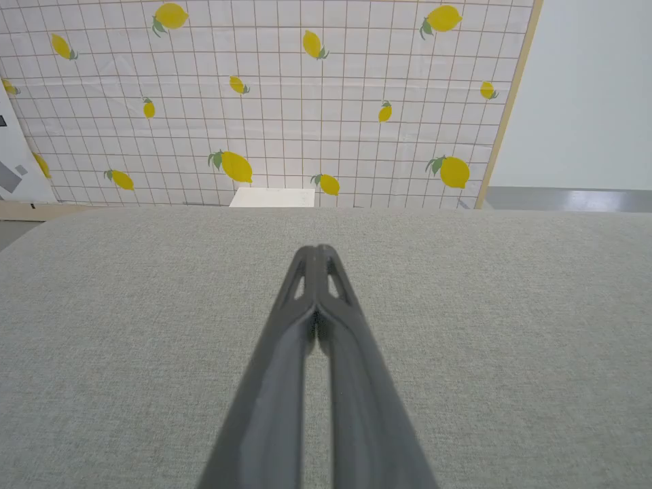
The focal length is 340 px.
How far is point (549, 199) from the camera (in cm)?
113.4
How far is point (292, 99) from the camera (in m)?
0.82
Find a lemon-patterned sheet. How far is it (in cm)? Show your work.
Position in the image: (336, 97)
Endpoints: (13, 104), (506, 104)
Apparent size = 506 - 13 = 493 px
Physical size: about 126.0 cm
Depth = focal length * physical size / apparent size = 340 * 126.0 / 493 = 86.9 cm
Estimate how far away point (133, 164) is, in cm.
94.7
